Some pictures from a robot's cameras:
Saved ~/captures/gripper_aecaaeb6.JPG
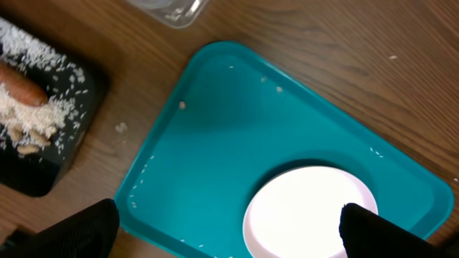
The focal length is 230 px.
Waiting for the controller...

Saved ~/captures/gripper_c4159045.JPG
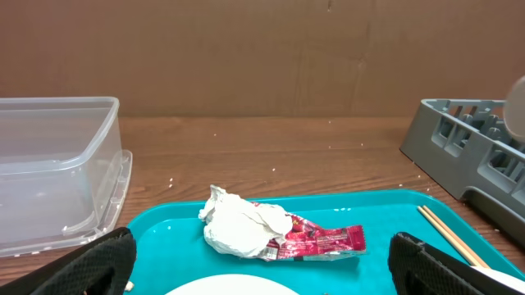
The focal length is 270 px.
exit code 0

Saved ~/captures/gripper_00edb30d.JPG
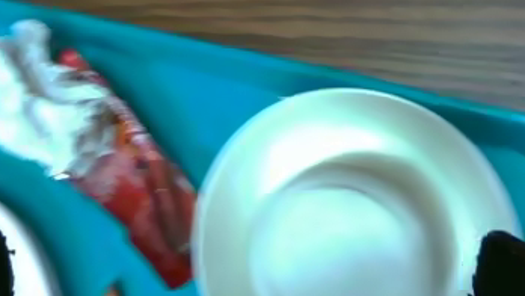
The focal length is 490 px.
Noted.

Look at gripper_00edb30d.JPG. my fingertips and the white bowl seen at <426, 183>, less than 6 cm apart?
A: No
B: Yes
A
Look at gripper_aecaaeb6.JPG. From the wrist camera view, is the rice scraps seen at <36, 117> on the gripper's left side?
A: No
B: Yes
B
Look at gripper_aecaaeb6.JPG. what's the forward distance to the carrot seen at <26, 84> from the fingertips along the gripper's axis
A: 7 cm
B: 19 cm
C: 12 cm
B
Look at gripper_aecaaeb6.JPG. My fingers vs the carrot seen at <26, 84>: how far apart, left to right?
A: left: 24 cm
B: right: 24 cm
A
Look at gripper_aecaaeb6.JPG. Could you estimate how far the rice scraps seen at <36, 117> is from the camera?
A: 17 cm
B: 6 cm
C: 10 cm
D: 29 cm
D
